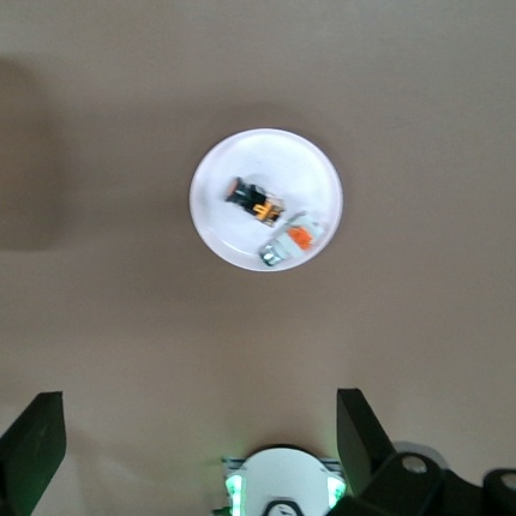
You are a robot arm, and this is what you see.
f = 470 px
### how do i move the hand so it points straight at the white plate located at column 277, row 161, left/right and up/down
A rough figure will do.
3 in to the right, 4 in up

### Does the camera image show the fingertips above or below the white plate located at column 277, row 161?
Below

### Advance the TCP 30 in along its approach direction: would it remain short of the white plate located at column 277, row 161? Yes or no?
No

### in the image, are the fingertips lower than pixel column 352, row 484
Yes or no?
No

